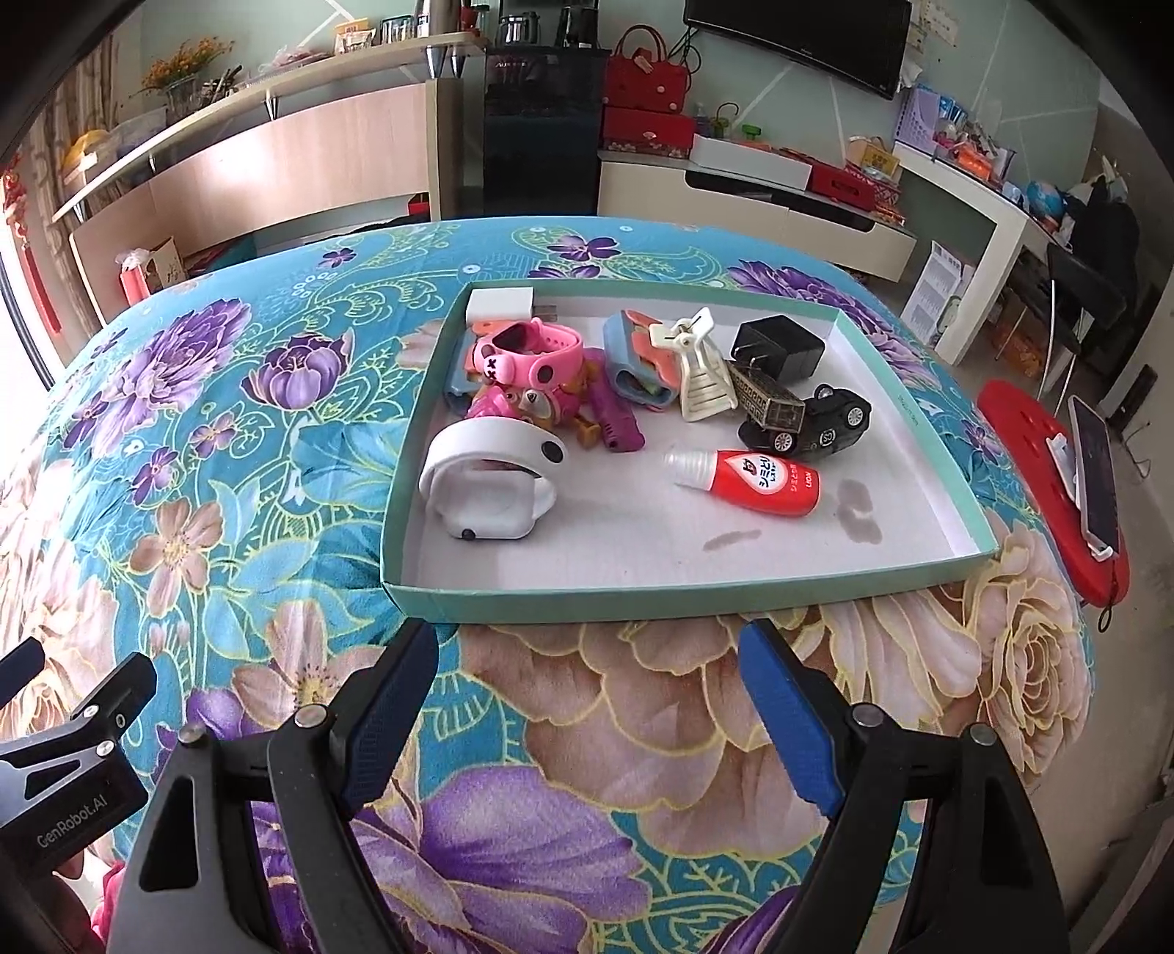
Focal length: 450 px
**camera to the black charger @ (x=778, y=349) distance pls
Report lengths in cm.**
~23.6 cm

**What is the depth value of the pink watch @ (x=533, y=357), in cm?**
~18.4 cm

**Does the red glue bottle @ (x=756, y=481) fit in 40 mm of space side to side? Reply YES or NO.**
YES

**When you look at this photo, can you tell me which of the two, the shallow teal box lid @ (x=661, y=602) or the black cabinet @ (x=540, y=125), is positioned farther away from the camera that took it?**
the black cabinet

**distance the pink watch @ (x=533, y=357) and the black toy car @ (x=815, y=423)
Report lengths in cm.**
~13.8 cm

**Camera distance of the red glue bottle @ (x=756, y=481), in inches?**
~7.5 in

